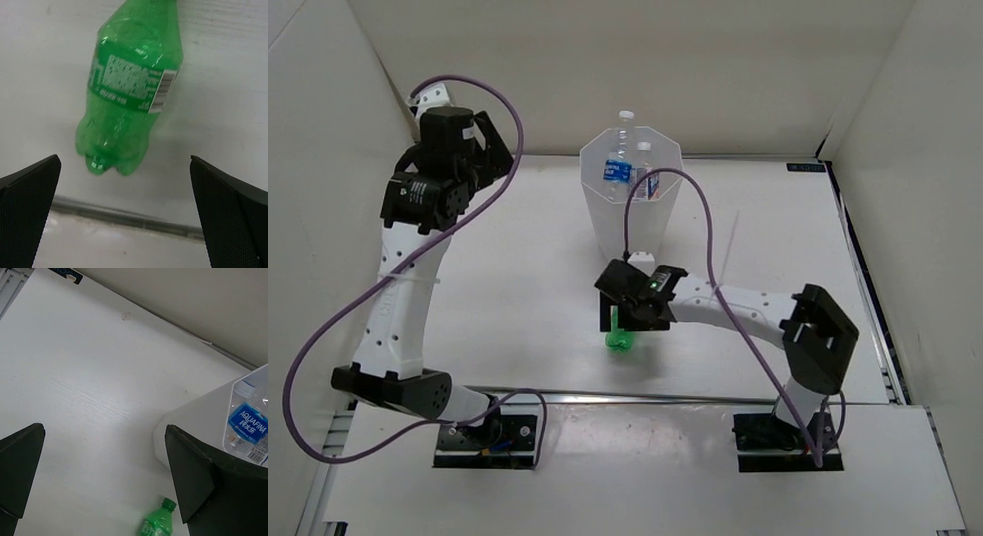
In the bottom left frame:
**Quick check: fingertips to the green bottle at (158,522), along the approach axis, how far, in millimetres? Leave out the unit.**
20

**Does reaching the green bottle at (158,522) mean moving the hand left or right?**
right

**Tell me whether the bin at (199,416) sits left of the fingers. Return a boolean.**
False

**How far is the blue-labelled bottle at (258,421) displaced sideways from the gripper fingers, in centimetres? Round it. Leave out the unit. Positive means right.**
+22

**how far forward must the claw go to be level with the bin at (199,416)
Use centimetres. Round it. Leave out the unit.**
13

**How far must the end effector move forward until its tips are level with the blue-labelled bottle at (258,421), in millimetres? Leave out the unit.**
103

